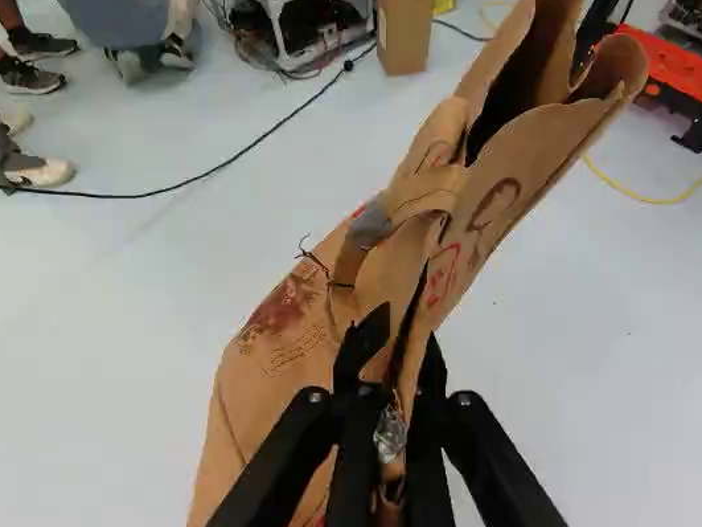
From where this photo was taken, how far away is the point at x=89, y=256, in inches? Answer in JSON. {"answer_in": 41.7}
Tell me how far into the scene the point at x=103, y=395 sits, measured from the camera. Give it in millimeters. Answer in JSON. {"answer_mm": 838}
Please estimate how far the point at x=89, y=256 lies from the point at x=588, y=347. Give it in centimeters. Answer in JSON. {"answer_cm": 149.6}
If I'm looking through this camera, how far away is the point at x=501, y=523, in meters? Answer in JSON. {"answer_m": 0.089}
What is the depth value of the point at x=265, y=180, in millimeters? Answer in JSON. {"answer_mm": 1177}
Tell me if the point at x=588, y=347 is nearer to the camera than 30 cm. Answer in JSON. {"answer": false}
